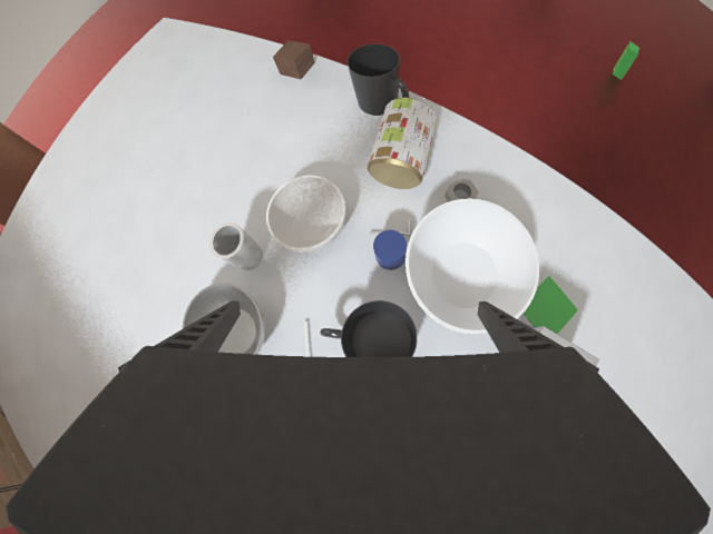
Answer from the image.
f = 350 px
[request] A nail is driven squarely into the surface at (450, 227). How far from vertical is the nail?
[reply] 53 deg
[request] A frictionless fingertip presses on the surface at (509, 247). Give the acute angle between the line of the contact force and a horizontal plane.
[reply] 33 deg
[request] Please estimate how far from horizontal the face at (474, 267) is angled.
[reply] 0 deg
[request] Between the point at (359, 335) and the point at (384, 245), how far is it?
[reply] 0.115 m
